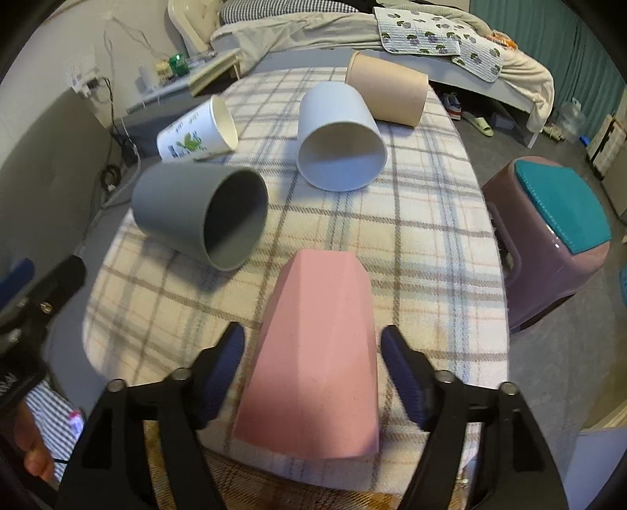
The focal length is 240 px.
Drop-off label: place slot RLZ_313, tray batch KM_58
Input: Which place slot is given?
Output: The place slot is RLZ_313.
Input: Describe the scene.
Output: Several cups and cup-like containers lie on a table covered with a plaid cloth, with a pink one between the gripper's jaws. A bed with rumpled bedding is in the background, and a stool with a teal top stands to the right.
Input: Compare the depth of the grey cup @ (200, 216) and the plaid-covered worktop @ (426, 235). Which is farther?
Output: The plaid-covered worktop.
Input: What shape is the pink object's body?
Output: Tapered with flat, angled sides
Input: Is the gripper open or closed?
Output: Open
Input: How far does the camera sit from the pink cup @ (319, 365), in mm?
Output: ~87 mm.
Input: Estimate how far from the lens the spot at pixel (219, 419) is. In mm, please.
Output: ~125 mm.
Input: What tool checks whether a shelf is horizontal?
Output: A spirit level
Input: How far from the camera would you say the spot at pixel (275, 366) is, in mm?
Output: ~90 mm.
